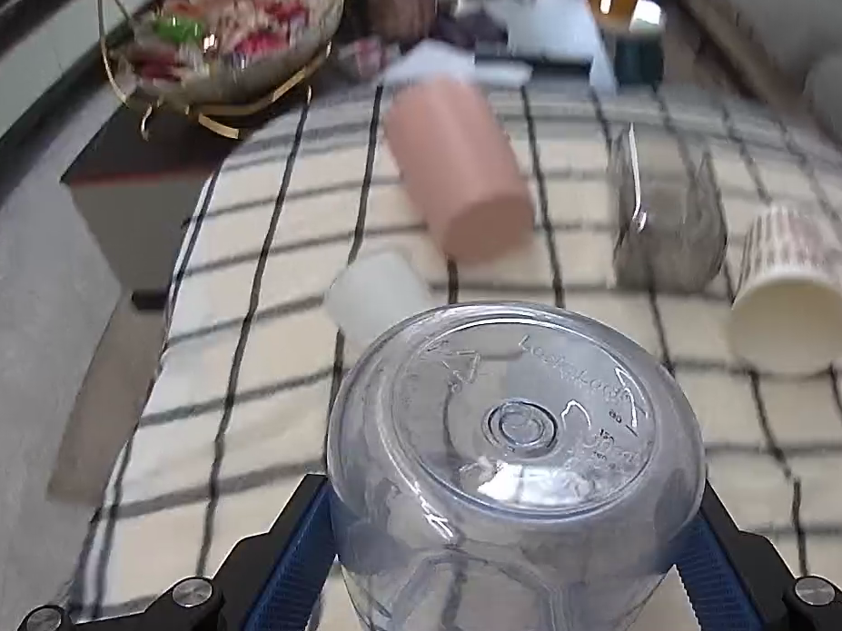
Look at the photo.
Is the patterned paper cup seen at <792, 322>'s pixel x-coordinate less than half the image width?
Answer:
no
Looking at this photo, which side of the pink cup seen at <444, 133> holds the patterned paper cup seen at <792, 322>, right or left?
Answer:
right
